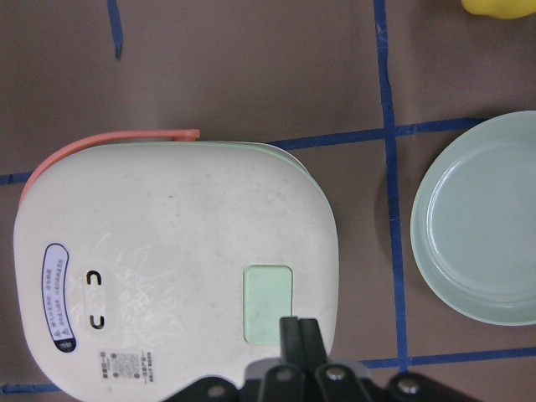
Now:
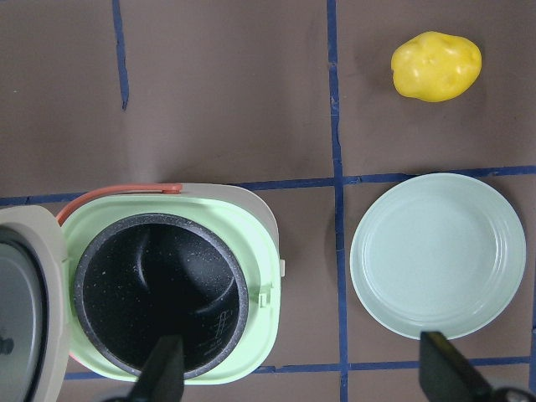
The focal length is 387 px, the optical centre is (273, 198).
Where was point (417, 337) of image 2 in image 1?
[495, 322]
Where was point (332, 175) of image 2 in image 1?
[381, 125]
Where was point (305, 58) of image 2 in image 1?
out of view
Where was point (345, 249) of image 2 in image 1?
[401, 217]
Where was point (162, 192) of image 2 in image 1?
[173, 139]
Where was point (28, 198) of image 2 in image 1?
[10, 177]
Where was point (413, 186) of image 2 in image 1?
[488, 131]
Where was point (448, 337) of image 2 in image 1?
[531, 321]
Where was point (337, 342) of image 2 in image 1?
[395, 333]
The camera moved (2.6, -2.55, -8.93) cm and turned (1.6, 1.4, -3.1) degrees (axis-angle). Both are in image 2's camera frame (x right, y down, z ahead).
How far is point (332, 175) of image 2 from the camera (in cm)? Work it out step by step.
Same point in image 1: (381, 125)
Lens distortion: small
Corrected for the turn = (381, 125) rotated by (-1.6, -1.4, 3.1) degrees = (374, 142)
Parallax in x = 374 − 332 = 42 px
Pixels from centre = 374 − 273 = 101 px
Depth = (focal length × move right − pixels from centre × move ahead) ÷ parallax = (387 × 2.6 − 101 × (-8.93)) ÷ 42 = (1006.2 − (-901.93)) ÷ 42 = 1908.13 ÷ 42 = 45.4 cm
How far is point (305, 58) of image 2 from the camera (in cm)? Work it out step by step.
Same point in image 1: out of view, so can't triangulate
Depth ≈ 43.7 cm
